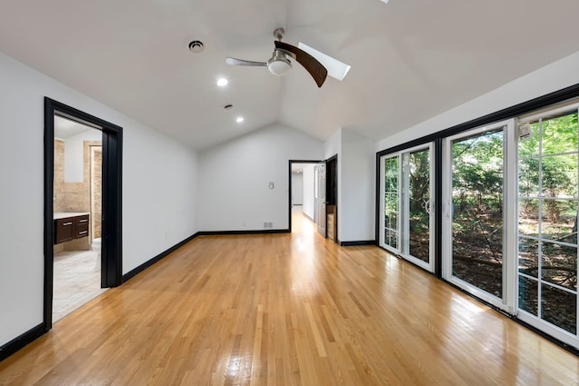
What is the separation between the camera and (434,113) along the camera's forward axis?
3292 millimetres

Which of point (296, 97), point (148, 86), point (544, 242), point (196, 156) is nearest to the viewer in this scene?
point (544, 242)

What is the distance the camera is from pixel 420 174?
153 inches

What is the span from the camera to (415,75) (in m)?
2.70

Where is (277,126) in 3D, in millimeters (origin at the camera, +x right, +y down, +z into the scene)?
(-340, -1883, 6547)

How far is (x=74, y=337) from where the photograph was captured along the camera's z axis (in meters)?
2.00

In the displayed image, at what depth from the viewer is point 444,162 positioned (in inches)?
129

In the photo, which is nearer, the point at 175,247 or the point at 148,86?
the point at 148,86

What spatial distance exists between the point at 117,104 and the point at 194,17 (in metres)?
1.63

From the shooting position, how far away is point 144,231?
3.68m

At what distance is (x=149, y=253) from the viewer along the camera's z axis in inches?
151

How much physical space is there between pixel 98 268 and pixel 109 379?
278cm

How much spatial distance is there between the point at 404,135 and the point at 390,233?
77.1 inches

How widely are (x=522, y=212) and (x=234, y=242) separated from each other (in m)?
5.04

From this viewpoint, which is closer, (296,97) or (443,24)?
(443,24)

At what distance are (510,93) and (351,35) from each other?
66.7 inches

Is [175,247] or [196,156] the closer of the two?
[175,247]

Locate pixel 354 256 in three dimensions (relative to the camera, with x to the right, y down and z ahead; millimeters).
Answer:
(1217, 1203, 4362)

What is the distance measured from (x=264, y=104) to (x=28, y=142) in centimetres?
361

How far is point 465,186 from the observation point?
119 inches

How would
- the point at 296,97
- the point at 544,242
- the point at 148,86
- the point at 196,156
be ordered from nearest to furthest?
the point at 544,242
the point at 148,86
the point at 296,97
the point at 196,156

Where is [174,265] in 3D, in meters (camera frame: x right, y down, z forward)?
(-1.94, 1.23, 3.91)

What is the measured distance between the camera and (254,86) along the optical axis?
12.6ft
